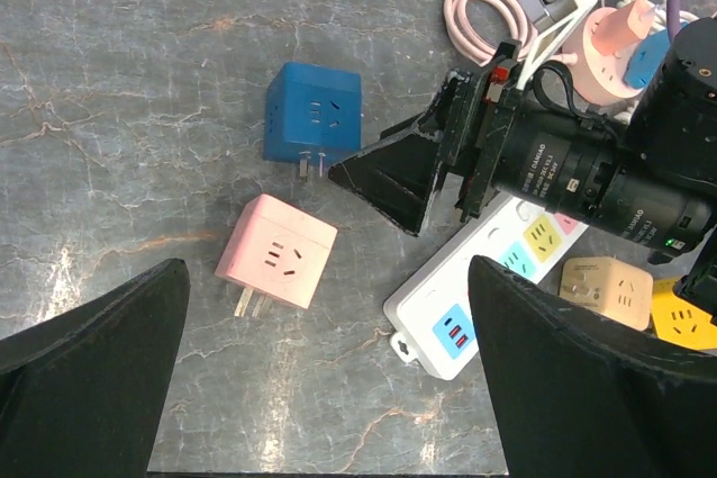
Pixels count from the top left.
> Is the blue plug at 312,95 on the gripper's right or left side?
Left!
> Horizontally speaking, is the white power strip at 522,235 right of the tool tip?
yes
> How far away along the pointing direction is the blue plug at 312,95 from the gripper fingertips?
The blue plug at 312,95: 19.8cm.
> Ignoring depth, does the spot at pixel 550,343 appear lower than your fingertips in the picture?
Yes.
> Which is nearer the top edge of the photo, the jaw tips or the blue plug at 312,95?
The blue plug at 312,95 is closer to the top edge than the jaw tips.
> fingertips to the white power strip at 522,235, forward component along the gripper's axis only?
Close to 17.5cm.
